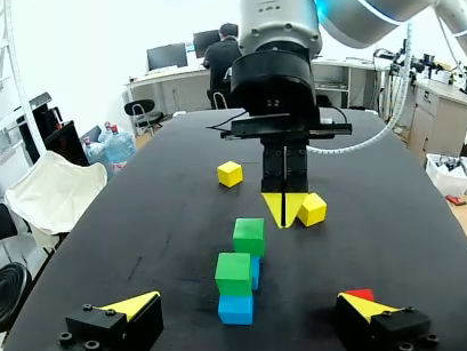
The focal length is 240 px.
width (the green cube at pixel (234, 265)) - 3.2 cm.
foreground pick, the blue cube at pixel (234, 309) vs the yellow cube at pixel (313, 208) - The blue cube.
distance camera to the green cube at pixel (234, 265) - 21.6 cm.
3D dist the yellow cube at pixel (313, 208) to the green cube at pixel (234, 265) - 14.5 cm.
